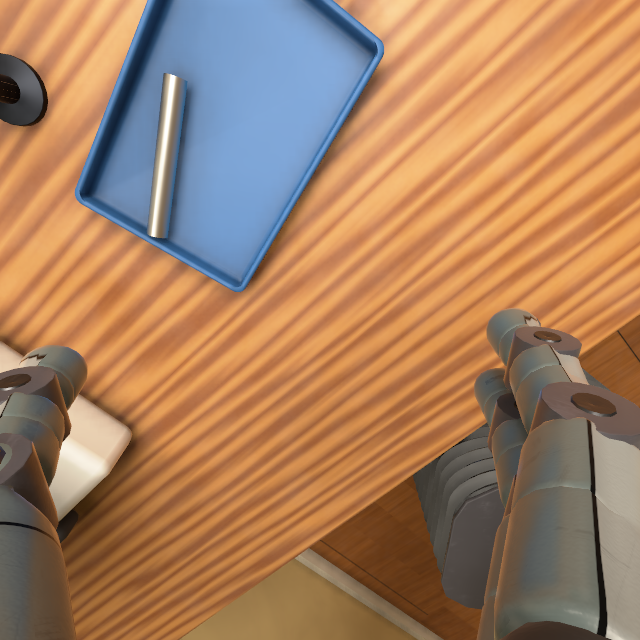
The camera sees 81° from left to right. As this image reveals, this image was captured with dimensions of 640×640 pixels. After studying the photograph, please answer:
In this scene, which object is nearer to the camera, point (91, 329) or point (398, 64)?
point (398, 64)

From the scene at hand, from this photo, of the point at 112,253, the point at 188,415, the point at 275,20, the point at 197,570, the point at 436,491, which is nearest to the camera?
the point at 275,20

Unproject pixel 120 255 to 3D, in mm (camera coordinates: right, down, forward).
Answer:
(-212, -68, 396)

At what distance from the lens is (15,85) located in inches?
12.75

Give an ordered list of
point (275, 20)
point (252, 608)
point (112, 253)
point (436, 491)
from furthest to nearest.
point (252, 608) > point (436, 491) > point (112, 253) > point (275, 20)

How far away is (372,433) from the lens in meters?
0.493

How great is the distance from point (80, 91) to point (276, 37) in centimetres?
18.4

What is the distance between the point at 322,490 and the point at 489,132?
483 millimetres

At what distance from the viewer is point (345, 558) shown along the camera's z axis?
170.1 cm

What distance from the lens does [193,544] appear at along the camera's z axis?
564 mm

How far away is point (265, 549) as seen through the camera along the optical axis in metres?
0.572

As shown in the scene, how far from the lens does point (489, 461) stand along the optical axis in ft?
2.163

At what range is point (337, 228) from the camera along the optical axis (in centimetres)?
39.1

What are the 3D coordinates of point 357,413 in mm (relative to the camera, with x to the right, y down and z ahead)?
(48, 120, 480)

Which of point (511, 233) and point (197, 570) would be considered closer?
point (511, 233)

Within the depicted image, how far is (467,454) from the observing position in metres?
0.690

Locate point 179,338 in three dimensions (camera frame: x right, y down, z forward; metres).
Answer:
(-0.164, 0.022, 0.434)

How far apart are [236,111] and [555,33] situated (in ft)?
0.961

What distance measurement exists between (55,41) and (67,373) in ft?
1.210

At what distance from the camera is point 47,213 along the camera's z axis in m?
0.378

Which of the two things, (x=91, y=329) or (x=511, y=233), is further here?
(x=91, y=329)

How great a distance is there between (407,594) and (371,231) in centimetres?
204.4

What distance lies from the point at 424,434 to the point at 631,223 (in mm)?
334
